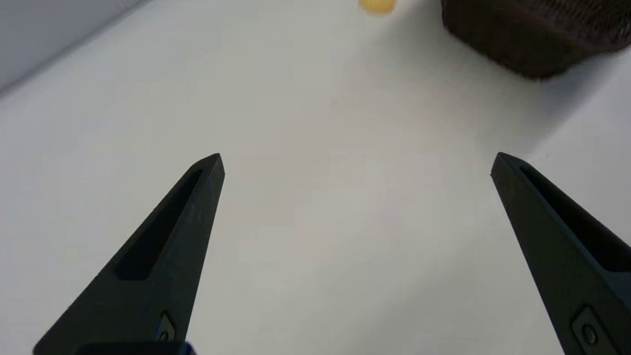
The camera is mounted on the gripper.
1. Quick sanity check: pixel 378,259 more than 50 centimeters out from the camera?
No.
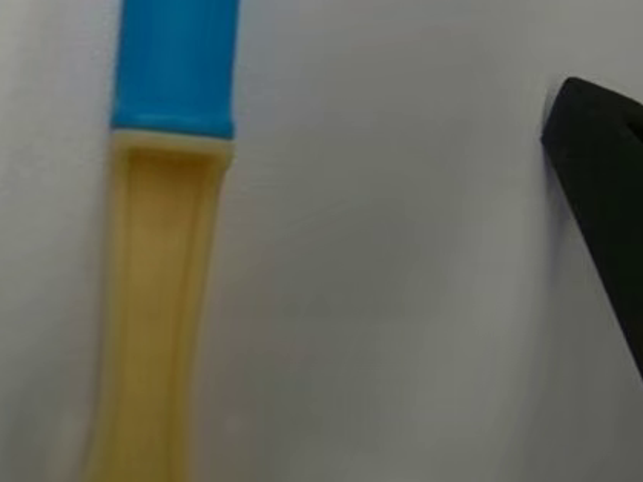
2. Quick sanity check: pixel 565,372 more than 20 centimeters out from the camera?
No.
